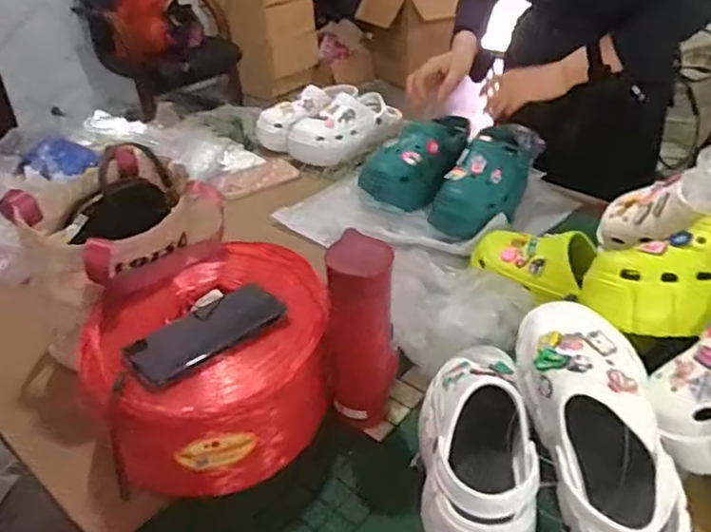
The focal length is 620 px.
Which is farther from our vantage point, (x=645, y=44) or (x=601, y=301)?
(x=645, y=44)

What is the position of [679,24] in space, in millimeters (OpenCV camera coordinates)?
(538, -402, 1025)

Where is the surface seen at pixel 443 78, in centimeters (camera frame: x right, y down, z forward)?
(15.3, -32.7, 107.5)

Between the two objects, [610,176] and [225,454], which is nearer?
[225,454]

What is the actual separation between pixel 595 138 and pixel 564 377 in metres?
0.746

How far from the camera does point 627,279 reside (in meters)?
0.636

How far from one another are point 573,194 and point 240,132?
0.749 m

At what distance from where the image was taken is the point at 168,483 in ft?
1.920

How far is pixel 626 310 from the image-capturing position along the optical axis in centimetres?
63.6

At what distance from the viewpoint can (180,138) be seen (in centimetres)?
125.4

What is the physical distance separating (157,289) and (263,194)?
0.473m

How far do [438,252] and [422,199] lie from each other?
4.33 inches

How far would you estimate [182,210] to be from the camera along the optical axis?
0.756m

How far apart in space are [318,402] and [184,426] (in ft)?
0.550

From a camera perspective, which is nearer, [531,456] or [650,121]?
[531,456]

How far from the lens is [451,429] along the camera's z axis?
57.1 cm

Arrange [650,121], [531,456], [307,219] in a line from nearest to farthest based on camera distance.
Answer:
1. [531,456]
2. [307,219]
3. [650,121]

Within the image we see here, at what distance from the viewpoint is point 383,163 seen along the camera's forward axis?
1.028 m

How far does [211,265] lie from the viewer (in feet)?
2.426

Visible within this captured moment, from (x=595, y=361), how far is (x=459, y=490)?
0.175 meters

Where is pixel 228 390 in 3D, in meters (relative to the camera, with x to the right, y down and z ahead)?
(-0.121, 0.119, 0.587)

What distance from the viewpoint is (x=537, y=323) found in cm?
61.9

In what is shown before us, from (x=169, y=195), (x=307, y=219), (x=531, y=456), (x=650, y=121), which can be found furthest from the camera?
(x=650, y=121)
